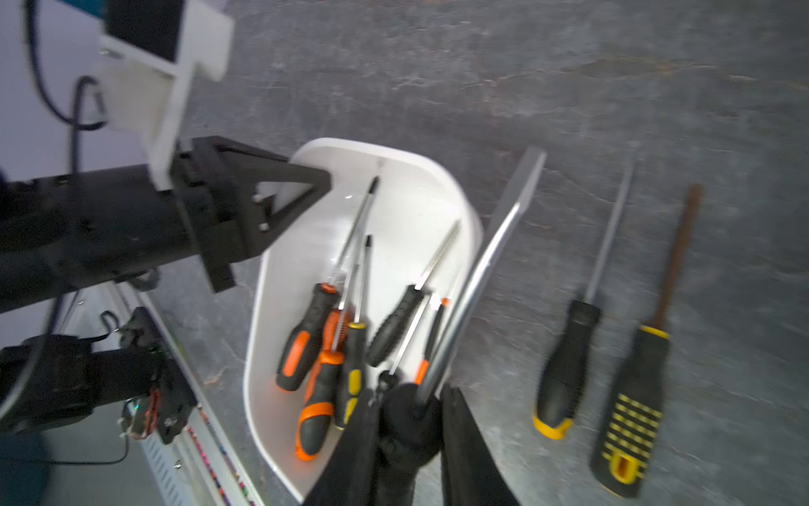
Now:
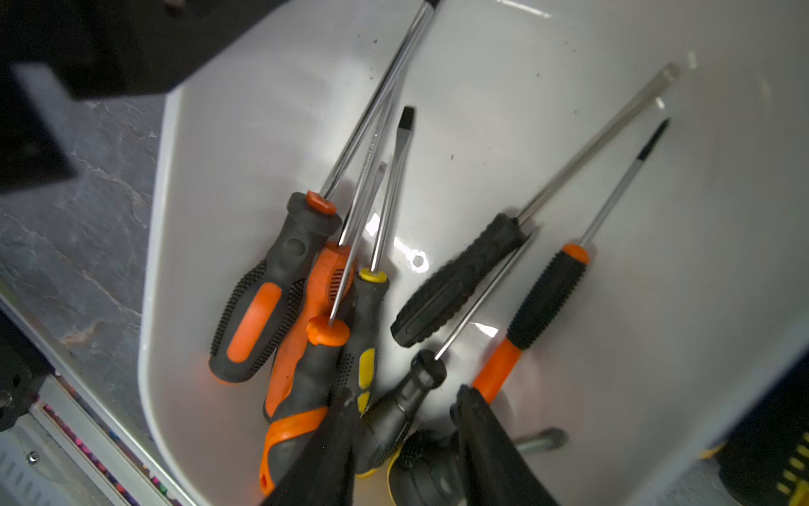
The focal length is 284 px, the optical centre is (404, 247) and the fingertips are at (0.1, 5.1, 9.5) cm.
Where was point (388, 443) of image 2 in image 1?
[366, 429]
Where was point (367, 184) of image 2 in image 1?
[351, 276]
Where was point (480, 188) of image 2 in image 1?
[403, 273]
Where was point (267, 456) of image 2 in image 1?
[299, 430]
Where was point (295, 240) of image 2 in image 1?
[316, 307]
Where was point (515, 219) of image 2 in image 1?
[413, 286]
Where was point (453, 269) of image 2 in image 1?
[389, 317]
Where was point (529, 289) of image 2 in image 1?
[430, 327]
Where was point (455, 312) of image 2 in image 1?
[396, 344]
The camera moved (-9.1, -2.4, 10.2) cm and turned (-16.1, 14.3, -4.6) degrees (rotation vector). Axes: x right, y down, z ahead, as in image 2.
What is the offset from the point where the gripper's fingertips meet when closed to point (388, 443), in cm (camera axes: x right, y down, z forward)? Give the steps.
In image 1: (366, 429)
Lens distortion: small
Without the rotation = (366, 429) rotated by (16.1, -14.3, 4.6) degrees = (288, 333)
Parallax in y = 333 - 443 = -110 px
Pixels from centre = 333 - 247 = 86 px
Depth = (focal length * move down - pixels from centre * move ahead) / parallax = (284 * (-2.4) - 86 * 10.2) / (-110) = (-681.6 - 877.2) / (-110) = -1558.8 / (-110) = 14.2 cm
Right of the camera ≈ -0.8 cm
Down from the camera ≈ 9.1 cm
Offset = (right, down, depth) - fingertips = (-0.8, 9.1, 14.2) - (0.1, 5.1, 9.5) = (-0.9, 4.0, 4.7) cm
Between the fingers? no
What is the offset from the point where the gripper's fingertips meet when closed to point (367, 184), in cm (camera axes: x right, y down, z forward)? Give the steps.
In image 1: (351, 276)
Lens distortion: small
Without the rotation = (351, 276) rotated by (16.1, -14.3, 4.6) degrees = (272, 186)
Parallax in x = 272 - 367 = -95 px
Pixels from centre = 272 - 404 = -132 px
Depth = (focal length * move right - pixels from centre * move ahead) / parallax = (284 * (-9.1) - (-132) * 10.2) / (-95) = (-2584.4 - (-1346.4)) / (-95) = -1238 / (-95) = 13.0 cm
Right of the camera ≈ -1.7 cm
Down from the camera ≈ -2.7 cm
Offset = (right, down, depth) - fingertips = (-1.7, -2.7, 13.0) - (0.1, 5.1, 9.5) = (-1.8, -7.8, 3.5) cm
Between the fingers? no
